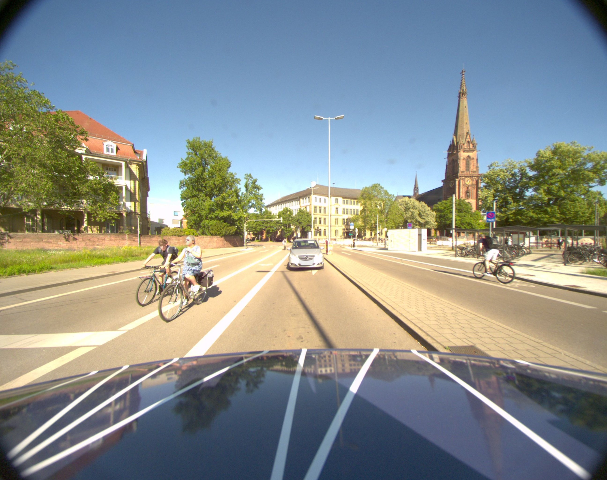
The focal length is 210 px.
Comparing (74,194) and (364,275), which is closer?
(364,275)

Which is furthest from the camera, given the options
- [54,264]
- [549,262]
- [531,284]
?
[549,262]

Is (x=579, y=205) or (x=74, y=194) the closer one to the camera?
(x=74, y=194)

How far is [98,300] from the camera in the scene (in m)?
6.49

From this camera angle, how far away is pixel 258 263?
15.2 meters

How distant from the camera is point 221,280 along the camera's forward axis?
29.8ft

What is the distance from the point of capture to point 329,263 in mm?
13423

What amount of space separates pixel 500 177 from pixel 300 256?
66.3 m

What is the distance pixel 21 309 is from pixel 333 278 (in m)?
9.44

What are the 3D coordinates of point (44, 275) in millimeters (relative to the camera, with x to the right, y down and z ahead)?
(-12230, 1573, 10031)

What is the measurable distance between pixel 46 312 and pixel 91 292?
7.73 feet

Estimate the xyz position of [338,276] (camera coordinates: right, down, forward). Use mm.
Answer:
(1455, 1475, 9289)

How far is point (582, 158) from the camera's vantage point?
39404 millimetres

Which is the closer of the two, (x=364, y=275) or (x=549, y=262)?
(x=364, y=275)

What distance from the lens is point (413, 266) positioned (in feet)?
43.3

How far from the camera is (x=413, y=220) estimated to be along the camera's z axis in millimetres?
72566

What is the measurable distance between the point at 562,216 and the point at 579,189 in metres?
5.25

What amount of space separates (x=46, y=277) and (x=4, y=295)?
352cm

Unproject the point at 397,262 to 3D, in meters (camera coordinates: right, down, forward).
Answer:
(6.58, 1.44, 15.05)

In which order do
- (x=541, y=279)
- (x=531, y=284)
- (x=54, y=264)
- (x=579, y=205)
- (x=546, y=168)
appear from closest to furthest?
1. (x=531, y=284)
2. (x=541, y=279)
3. (x=54, y=264)
4. (x=579, y=205)
5. (x=546, y=168)

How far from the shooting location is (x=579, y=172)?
37878 millimetres

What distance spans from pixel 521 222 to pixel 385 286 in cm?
6172

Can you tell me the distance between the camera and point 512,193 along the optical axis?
47781 millimetres
